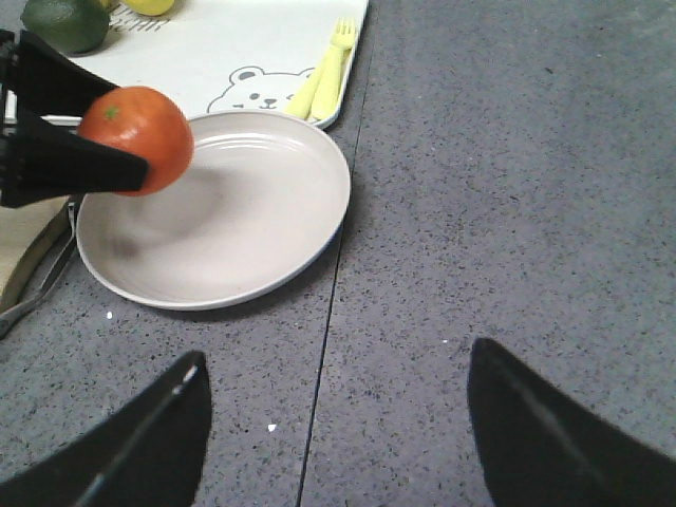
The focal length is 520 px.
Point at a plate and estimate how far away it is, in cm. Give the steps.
Pixel: (257, 206)
Opposite edges: (114, 290), (327, 137)
Size in the image = sqrt((327 - 114)^2 + (290 - 137)^2) = 262 px
True size: about 19.1 cm
Depth = focal length * true size / size in the image = 520 * 19.1 / 262 = 37.9 cm
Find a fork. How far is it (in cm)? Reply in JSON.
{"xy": [343, 37], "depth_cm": 53.4}
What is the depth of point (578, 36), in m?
0.52
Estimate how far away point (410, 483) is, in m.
0.26
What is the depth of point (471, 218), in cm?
37.7
